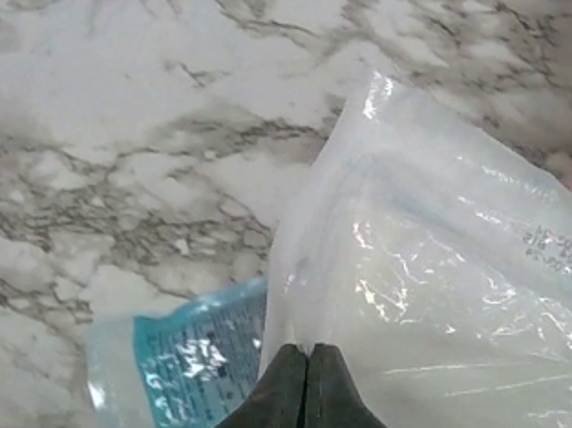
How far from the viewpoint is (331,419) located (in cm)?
9.9

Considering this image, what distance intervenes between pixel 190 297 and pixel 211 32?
0.136 meters

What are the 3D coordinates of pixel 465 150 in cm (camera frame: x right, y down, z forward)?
(4.1, -1.4, 16.4)

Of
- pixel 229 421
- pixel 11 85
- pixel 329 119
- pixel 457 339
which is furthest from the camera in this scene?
pixel 11 85

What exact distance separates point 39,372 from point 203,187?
12.0 centimetres

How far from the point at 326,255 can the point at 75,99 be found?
25.7 centimetres

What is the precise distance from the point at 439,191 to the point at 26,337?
0.260 m

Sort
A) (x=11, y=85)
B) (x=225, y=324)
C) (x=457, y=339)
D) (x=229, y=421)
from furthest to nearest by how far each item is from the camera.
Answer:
(x=11, y=85) > (x=225, y=324) > (x=457, y=339) > (x=229, y=421)

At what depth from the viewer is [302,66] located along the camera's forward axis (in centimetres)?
36.8

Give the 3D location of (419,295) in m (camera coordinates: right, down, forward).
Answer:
(0.030, 0.018, 0.158)

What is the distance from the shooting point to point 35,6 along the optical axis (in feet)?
1.292

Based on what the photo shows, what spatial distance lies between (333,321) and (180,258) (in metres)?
0.207

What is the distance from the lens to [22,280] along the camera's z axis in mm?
362

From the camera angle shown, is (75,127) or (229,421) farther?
(75,127)

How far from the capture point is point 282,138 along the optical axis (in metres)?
0.361

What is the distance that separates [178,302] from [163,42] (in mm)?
134

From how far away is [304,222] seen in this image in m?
0.162

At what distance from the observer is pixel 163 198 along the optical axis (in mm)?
362

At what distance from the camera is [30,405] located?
1.144 feet

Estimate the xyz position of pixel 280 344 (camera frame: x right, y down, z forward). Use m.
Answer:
(-0.001, 0.029, 0.157)

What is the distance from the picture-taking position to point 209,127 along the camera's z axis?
0.367 metres

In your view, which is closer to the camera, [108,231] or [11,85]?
[108,231]
